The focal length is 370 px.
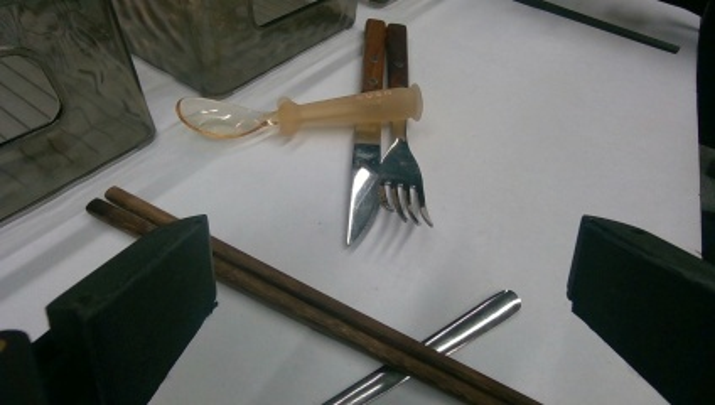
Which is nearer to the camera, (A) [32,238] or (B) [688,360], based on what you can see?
(B) [688,360]

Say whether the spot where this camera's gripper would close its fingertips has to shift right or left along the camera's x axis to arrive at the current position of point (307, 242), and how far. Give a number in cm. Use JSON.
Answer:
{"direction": "left", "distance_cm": 3.1}

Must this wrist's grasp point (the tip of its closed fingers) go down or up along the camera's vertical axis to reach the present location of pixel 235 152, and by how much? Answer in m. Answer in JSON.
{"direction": "up", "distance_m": 0.033}

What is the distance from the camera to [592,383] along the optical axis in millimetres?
136

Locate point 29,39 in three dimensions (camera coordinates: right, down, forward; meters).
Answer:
(-0.111, -0.055, 0.123)

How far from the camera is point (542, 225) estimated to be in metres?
0.184

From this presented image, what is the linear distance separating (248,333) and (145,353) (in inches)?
2.80

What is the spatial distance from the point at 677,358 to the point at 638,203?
0.581ft

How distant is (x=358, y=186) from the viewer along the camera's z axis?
179mm

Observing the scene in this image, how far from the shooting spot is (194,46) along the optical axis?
18.9 cm

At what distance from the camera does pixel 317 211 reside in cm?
17.1

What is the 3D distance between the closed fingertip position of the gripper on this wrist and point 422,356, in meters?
0.052

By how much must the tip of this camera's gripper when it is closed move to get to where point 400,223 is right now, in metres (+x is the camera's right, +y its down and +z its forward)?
(0.011, 0.002, 0.059)

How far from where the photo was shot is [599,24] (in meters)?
0.365

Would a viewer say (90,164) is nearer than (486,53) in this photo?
Yes

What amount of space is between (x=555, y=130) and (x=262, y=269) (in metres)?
0.206

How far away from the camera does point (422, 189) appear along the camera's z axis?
18.6 centimetres

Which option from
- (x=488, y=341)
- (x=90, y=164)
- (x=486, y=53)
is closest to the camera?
(x=488, y=341)

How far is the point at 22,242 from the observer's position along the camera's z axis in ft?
0.469

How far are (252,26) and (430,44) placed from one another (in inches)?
5.96

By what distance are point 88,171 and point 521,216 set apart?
0.683 ft

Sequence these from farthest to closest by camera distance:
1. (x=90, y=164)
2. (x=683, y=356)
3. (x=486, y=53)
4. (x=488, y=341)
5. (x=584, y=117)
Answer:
(x=486, y=53) > (x=584, y=117) > (x=90, y=164) > (x=488, y=341) > (x=683, y=356)

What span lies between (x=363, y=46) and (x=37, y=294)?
24.0 centimetres

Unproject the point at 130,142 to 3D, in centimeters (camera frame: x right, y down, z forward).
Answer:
(-11.0, -2.9, 17.6)

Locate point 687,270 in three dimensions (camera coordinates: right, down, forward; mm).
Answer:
(55, 11, 61)

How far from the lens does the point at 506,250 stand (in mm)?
171

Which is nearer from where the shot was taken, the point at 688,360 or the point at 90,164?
the point at 688,360
